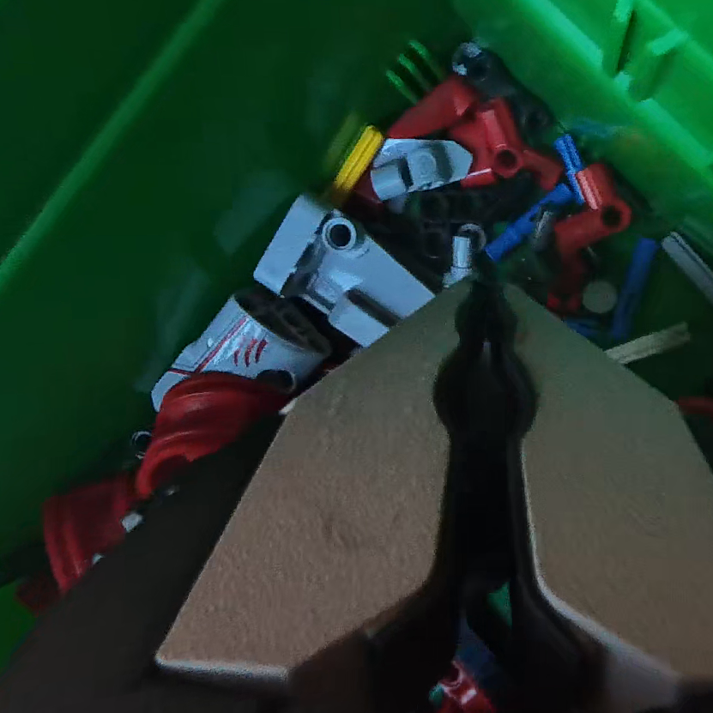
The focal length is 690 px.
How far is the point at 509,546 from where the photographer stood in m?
0.15

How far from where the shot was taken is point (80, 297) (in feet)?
0.42

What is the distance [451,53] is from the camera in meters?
0.15

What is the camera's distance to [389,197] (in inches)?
6.10

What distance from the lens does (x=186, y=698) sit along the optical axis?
0.07m

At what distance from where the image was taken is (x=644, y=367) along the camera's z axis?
15.4 cm

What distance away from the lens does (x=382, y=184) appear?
153mm
